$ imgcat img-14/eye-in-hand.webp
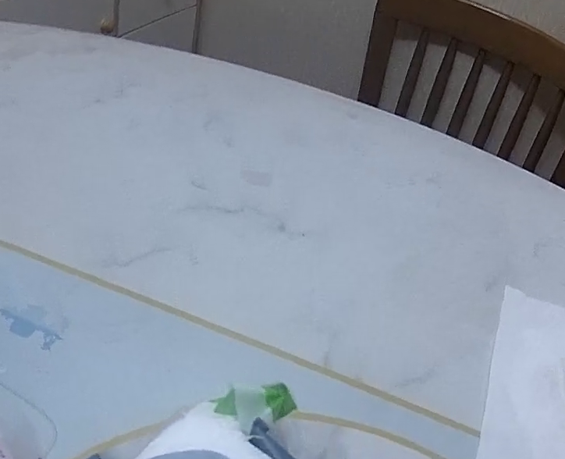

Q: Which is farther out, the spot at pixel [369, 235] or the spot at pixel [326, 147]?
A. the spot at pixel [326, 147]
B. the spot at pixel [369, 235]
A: A
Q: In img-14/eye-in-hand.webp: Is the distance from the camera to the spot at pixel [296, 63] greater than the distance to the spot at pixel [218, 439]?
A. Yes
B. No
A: A
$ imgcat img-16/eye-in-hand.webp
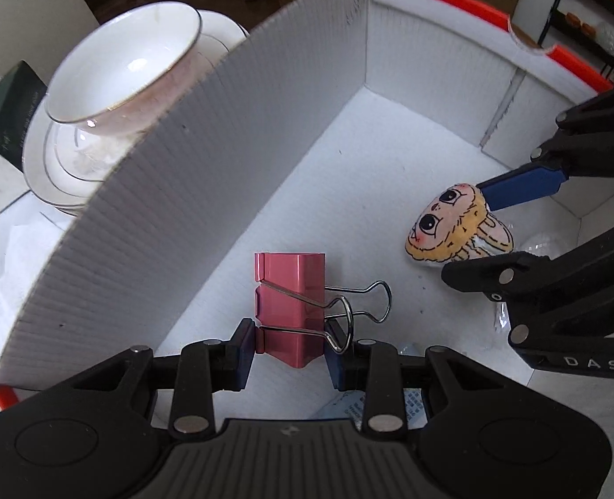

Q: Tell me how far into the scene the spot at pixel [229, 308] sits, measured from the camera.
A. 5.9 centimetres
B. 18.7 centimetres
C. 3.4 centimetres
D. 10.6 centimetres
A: B
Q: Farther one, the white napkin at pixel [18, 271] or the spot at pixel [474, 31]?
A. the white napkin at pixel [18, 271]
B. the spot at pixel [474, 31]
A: A
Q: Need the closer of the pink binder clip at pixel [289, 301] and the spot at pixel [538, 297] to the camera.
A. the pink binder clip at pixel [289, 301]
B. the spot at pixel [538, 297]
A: B
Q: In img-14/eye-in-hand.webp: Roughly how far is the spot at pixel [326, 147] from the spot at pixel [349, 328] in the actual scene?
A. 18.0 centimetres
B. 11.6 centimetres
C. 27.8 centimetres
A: A
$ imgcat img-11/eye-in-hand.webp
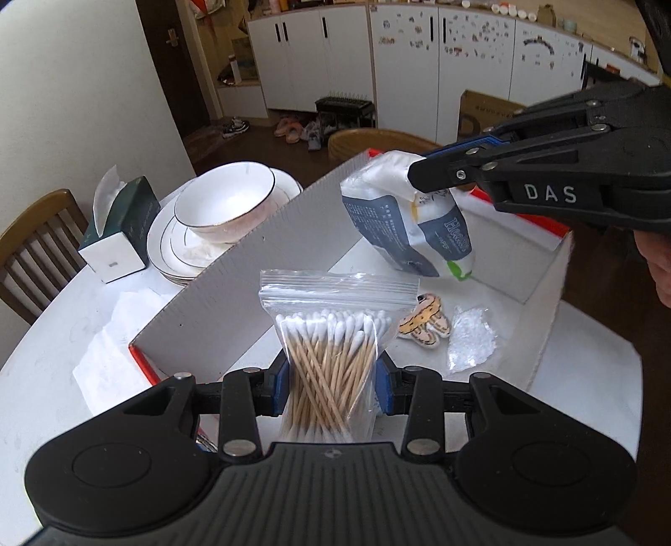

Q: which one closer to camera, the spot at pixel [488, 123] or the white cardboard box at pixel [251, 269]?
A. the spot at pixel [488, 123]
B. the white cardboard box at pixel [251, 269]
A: B
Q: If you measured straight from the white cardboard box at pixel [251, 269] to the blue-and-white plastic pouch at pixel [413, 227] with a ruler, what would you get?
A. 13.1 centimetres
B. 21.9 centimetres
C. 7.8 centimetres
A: A
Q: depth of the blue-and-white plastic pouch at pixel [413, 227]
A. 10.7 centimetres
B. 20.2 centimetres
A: B
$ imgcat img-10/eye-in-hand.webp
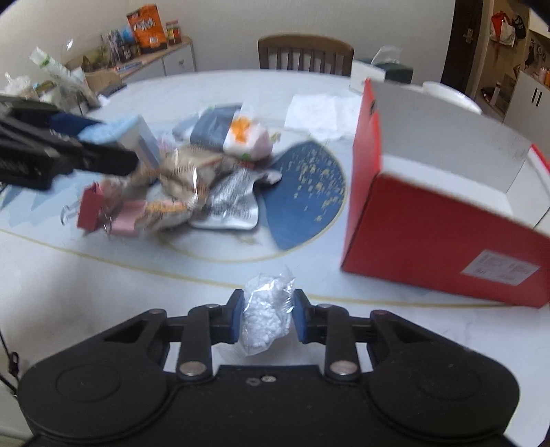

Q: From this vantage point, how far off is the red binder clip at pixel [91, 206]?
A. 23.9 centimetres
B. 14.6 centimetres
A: A
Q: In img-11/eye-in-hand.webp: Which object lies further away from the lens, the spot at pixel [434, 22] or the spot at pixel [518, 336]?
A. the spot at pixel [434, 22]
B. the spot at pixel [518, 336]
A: A
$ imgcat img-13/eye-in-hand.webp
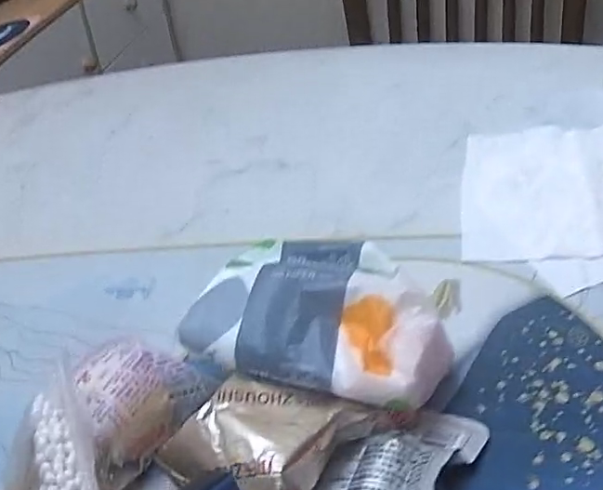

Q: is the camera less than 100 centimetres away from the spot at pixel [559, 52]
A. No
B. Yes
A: B
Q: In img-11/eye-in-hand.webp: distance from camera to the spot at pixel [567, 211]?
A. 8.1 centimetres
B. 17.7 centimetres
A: A
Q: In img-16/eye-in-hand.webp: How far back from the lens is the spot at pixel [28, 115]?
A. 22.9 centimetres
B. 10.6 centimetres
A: A
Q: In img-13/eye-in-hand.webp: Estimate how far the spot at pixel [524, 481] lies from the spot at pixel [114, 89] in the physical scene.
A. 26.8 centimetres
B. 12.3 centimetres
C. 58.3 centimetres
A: C
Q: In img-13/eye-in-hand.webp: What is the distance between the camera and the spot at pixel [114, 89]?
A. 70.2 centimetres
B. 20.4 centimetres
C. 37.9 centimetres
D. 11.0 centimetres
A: A
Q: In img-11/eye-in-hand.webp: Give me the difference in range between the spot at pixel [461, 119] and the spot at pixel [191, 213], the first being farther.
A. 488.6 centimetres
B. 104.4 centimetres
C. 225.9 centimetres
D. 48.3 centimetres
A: B
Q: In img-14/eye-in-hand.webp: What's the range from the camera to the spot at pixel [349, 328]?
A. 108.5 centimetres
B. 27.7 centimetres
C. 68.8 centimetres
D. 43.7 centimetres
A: B
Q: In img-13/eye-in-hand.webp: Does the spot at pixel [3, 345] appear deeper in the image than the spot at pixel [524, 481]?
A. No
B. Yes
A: B
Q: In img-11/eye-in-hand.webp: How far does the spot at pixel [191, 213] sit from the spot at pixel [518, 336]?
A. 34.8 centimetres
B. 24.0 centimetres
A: A
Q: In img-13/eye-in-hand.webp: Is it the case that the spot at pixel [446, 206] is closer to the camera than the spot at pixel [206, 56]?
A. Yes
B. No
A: A
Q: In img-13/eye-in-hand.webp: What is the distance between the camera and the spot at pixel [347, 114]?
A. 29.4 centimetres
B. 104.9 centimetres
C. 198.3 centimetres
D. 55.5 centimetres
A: D
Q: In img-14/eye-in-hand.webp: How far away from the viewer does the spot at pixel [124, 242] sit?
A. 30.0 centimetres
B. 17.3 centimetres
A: A
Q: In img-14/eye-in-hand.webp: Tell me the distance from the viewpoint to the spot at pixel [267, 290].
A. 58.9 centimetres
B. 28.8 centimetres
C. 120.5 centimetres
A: B
